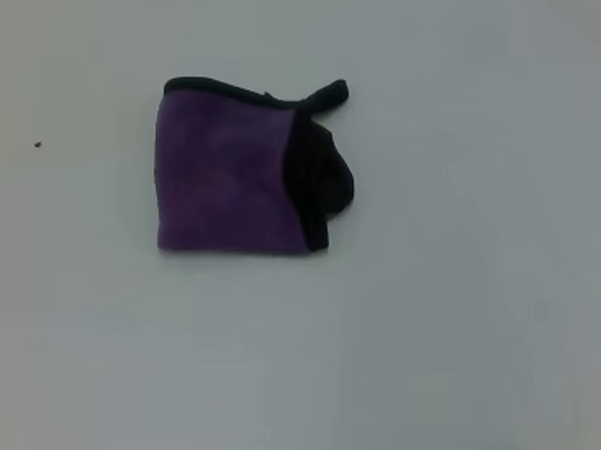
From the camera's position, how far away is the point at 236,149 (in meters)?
0.575

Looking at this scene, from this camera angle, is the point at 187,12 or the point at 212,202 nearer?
the point at 212,202

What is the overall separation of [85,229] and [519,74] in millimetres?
289

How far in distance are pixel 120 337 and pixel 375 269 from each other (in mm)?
145

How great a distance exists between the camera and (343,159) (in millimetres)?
585

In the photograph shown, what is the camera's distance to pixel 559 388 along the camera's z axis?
51.9 cm

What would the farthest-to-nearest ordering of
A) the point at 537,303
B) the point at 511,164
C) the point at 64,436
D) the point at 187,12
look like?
the point at 187,12 > the point at 511,164 > the point at 537,303 > the point at 64,436

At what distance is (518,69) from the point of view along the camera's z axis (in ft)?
2.108

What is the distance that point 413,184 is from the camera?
1.932 feet

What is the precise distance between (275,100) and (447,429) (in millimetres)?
227

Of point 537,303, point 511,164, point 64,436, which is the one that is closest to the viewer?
point 64,436

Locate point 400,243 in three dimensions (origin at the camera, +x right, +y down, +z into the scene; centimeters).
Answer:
(5.7, 1.0, 56.6)

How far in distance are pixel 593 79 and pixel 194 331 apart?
0.306 meters

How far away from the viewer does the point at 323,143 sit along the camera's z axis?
580 millimetres

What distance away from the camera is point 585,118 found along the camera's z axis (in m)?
0.622

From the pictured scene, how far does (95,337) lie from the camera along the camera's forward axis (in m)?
0.524

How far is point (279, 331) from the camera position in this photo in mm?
531

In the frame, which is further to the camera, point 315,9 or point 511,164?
point 315,9

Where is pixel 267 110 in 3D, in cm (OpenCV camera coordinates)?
(-1.9, -6.8, 59.3)

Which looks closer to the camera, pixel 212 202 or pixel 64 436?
pixel 64 436

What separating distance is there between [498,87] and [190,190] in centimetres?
21.1

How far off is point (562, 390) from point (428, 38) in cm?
25.3

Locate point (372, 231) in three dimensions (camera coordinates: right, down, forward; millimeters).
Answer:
(41, 4, 569)
